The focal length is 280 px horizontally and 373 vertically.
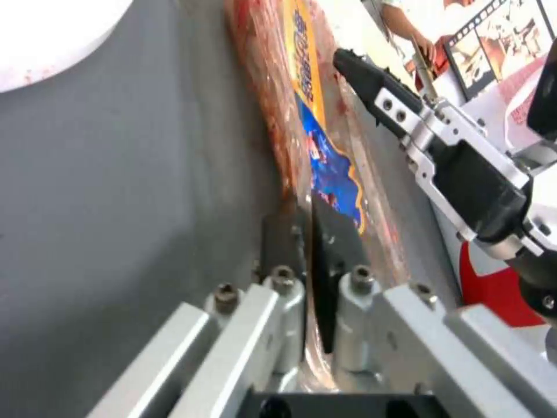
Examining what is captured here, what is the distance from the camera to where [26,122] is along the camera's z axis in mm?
85

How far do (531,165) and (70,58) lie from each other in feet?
0.734

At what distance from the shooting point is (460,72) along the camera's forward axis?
1337 mm

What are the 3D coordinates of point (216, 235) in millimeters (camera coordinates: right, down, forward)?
(-26, 8, 121)

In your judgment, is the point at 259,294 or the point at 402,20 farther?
the point at 402,20

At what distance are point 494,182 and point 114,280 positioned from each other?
0.178 metres

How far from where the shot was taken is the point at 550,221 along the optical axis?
0.143 m

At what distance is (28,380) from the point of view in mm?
67

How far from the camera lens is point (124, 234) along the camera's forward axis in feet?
0.309

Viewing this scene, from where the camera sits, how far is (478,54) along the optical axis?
1.306 meters

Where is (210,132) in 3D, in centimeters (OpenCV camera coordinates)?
(-3.3, -2.9, 13.9)

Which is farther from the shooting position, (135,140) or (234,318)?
(135,140)

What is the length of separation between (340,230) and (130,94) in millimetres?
95

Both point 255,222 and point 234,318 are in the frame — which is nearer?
point 234,318

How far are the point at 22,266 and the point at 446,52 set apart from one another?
1636 mm

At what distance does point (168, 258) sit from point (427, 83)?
5.496 ft

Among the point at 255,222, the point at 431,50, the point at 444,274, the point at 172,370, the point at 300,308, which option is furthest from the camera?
the point at 431,50

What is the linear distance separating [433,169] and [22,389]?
190 mm

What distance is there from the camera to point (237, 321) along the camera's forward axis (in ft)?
0.244

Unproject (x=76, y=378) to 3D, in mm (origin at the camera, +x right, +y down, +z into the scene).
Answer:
(-53, 33, 73)

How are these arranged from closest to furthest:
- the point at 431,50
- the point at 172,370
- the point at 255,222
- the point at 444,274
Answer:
the point at 172,370 → the point at 255,222 → the point at 444,274 → the point at 431,50

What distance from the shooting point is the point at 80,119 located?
0.316ft

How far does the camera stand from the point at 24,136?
3.27 inches
